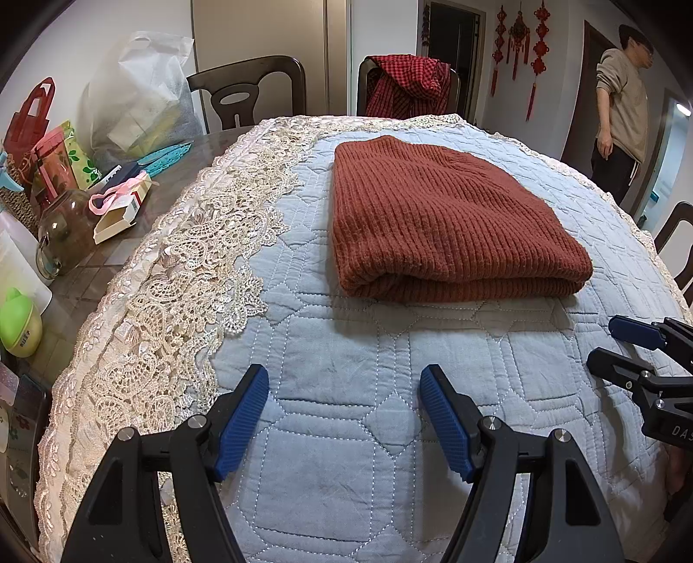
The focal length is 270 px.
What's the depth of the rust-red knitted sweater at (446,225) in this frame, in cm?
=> 13.0
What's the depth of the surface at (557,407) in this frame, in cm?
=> 9.9
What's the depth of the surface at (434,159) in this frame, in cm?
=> 22.5
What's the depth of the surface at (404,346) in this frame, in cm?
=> 12.8
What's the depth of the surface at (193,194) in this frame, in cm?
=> 25.6
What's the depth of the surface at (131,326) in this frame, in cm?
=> 13.8
